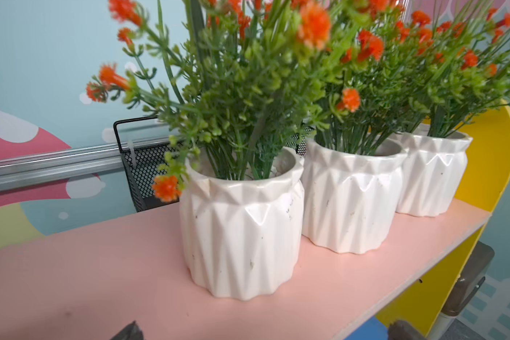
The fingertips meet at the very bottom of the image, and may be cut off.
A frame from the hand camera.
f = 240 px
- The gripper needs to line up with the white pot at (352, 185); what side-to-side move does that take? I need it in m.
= 0.067 to the right
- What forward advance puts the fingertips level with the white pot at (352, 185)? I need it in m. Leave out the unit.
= 0.109
